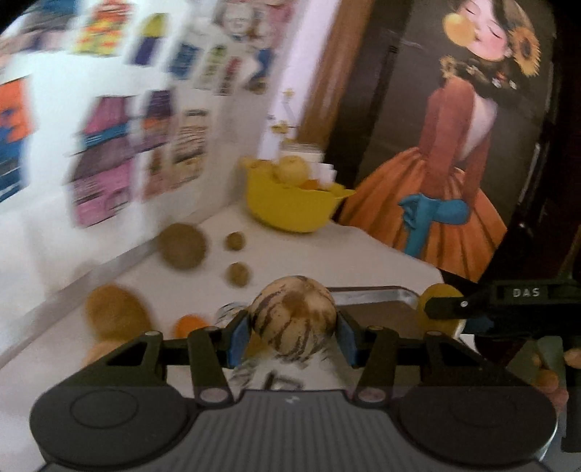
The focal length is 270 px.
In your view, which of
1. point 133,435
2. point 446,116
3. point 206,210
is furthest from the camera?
point 446,116

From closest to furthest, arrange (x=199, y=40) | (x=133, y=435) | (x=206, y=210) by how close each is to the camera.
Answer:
1. (x=133, y=435)
2. (x=199, y=40)
3. (x=206, y=210)

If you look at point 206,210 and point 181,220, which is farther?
point 206,210

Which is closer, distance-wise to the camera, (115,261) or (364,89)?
(115,261)

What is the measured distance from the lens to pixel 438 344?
0.278 ft

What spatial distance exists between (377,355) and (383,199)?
791mm

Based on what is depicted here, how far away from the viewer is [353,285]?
39.9 cm

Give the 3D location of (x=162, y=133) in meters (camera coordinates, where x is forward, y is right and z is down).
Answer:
(0.239, -0.135, -0.124)

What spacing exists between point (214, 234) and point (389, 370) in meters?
0.376

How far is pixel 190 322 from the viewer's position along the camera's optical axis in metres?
0.206

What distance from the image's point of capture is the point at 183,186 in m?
0.325

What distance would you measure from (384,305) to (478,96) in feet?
2.523

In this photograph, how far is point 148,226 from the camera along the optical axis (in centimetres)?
27.2

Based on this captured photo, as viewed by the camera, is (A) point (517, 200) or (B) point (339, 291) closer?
(B) point (339, 291)

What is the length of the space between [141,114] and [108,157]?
0.051 metres

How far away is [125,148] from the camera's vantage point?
19.5cm

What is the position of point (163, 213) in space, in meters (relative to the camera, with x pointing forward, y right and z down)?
(0.298, -0.155, -0.047)

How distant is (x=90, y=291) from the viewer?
21.0cm

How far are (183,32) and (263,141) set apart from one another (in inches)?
14.55

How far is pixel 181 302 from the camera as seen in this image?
10.13 inches

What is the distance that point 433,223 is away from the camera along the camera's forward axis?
79.7 cm

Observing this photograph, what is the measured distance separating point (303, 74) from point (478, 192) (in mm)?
656

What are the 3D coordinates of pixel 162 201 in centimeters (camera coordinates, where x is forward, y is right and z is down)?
(28.5, -15.1, -5.9)
